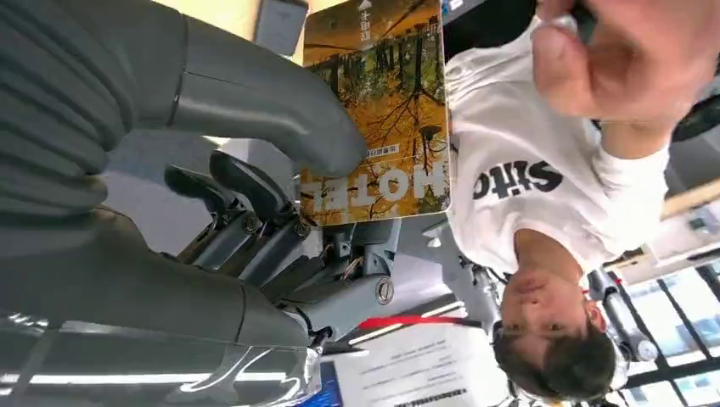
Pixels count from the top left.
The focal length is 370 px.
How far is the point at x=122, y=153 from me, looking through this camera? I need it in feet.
~5.3 ft

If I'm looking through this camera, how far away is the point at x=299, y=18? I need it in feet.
~1.4 ft

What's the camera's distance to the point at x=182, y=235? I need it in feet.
~7.7 ft

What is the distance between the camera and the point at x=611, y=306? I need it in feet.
~5.6 ft

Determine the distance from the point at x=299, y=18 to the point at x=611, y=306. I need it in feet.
~6.3 ft

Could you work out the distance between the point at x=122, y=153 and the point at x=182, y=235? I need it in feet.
~2.8 ft

